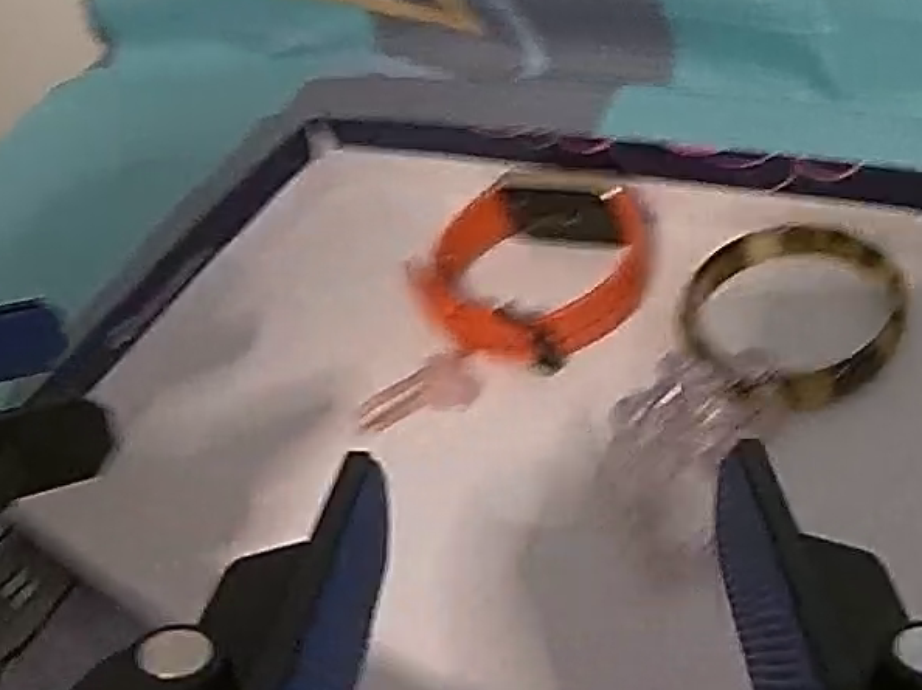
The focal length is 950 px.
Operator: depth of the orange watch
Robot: Around 29.5 cm.
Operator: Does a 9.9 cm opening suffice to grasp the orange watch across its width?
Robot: yep
